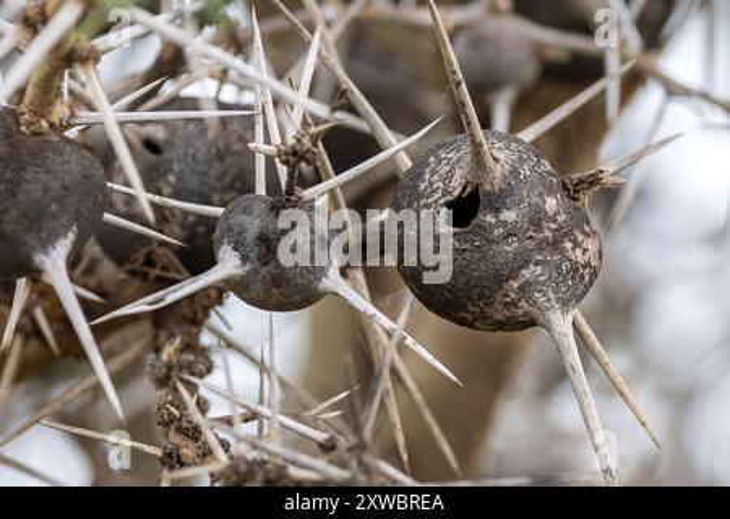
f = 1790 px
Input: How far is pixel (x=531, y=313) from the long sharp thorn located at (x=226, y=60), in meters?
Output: ~0.088 meters
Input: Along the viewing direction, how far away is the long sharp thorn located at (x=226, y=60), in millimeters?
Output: ~308 millimeters
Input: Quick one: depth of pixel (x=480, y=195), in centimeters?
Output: ~35.6 centimeters
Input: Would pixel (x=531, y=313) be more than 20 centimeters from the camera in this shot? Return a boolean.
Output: true
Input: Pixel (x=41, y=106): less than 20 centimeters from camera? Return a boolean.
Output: false
